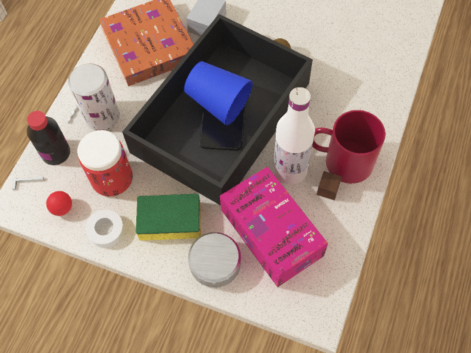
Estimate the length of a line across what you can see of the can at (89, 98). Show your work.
Real span ~ 6.2 cm
Opposite edges: (77, 103), (111, 91)
Span in pixels = sqrt((111 - 77)**2 + (103 - 91)**2) = 36 px
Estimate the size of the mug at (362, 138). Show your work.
Real span ~ 12.0 cm
Opposite edges: (326, 163), (383, 125)
Span in pixels = sqrt((383 - 326)**2 + (163 - 125)**2) = 69 px
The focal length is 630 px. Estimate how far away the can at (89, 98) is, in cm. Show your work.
Depth = focal length * real span / span in pixels = 630 * 6.2 / 36 = 108.5 cm
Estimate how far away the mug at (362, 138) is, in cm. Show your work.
Depth = focal length * real span / span in pixels = 630 * 12.0 / 69 = 109.6 cm
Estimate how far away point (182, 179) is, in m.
1.083
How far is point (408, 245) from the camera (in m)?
2.035
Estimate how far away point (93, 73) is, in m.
1.057
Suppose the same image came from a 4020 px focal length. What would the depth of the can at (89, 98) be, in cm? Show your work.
Depth = focal length * real span / span in pixels = 4020 * 6.2 / 36 = 692.3 cm
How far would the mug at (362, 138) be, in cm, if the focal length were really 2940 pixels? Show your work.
Depth = focal length * real span / span in pixels = 2940 * 12.0 / 69 = 511.3 cm
